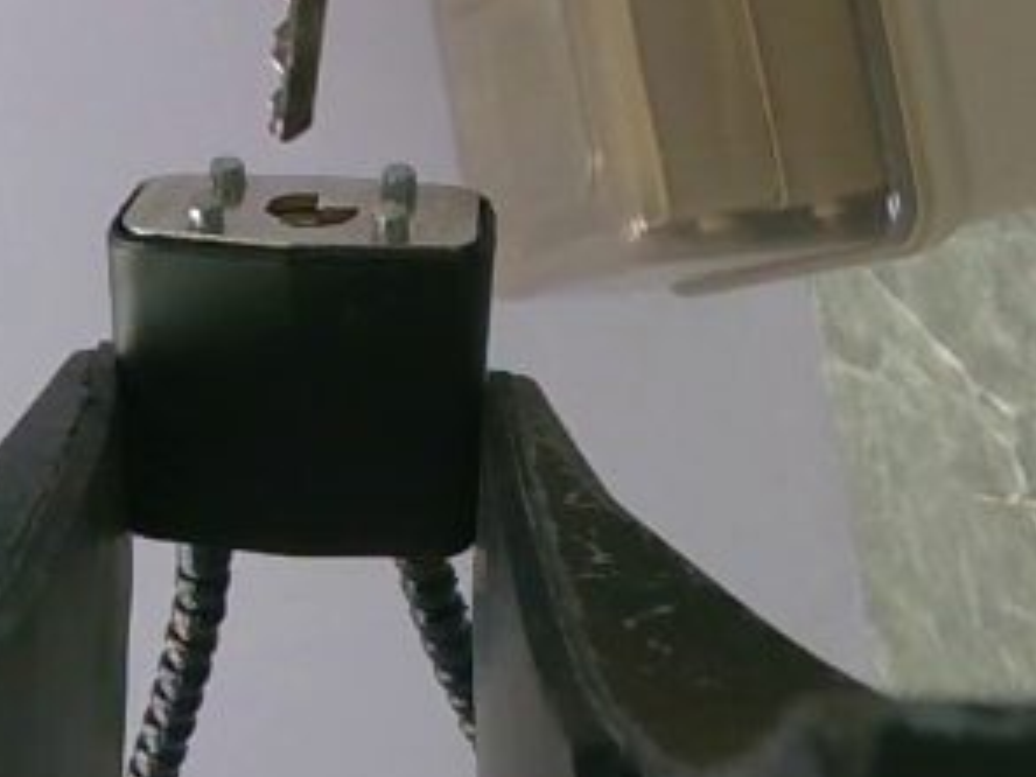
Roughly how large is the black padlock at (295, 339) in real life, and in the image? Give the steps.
Physical size ≈ 3.3 cm
Edges: (284, 550), (305, 180)
Size in pixels = √((305 − 284)² + (550 − 180)²) = 371 px
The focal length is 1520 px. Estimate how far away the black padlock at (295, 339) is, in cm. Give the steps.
Distance from the camera = focal length × physical size ÷ size in pixels = 1520 × 3.3 ÷ 371 = 13.5 cm
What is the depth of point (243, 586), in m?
0.745
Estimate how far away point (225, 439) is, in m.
0.134
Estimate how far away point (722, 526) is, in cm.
80.5
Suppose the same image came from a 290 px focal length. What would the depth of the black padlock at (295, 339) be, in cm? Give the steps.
Distance from the camera = focal length × physical size ÷ size in pixels = 290 × 3.3 ÷ 371 = 2.6 cm
